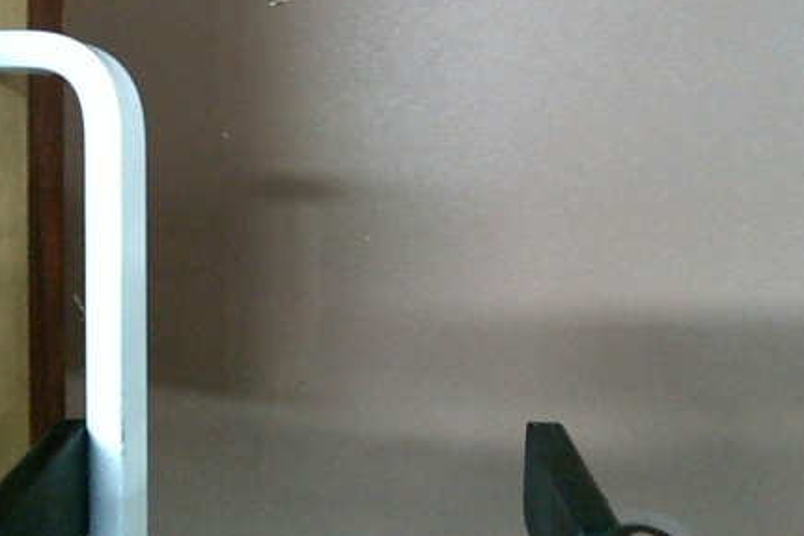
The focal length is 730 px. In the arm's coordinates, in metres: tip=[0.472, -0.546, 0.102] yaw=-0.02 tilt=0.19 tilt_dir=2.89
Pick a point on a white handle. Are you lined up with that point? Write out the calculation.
White handle: at (112, 111)
Going straight down, the gripper lands at: (388, 318)
Gap right in the picture ~ -0.031 m
Gap up in the picture ~ 0.074 m
Picture right, in the arm's axes = (cos(yaw), sin(yaw)) = (cos(-0.02), sin(-0.02)) = (1.000, -0.020)
Picture up, in the arm's axes = (-sin(yaw), cos(yaw)) = (0.020, 1.000)
Move = gap right * picture right + gap up * picture up = -0.031 * (1.000, -0.020) + 0.074 * (0.020, 1.000) = (-0.030, 0.075) m
New position = tip + move = (0.472, -0.546) + (-0.030, 0.075) = (0.442, -0.471) m
Length of the move = sqrt((-0.030)**2 + 0.075**2) = 0.081 m
Lined up (within 0.02 m)? 0.081 >= 0.02, so no
